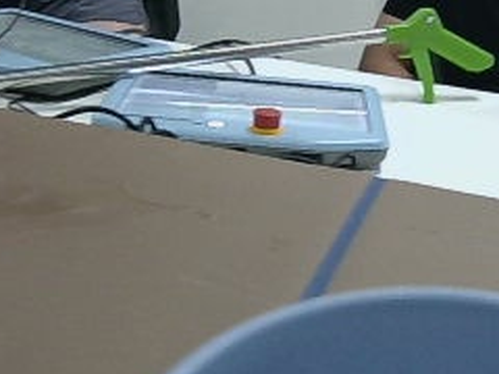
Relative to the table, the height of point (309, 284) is 0.0 centimetres.
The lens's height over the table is 22.1 centimetres.
